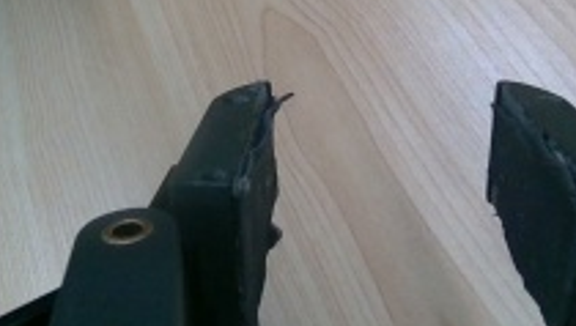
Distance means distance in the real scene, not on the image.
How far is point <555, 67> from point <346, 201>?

~7.7 centimeters

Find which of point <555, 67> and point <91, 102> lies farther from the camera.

Point <91, 102>

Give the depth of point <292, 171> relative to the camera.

~19.2 centimeters

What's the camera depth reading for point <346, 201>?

~18.3 centimeters

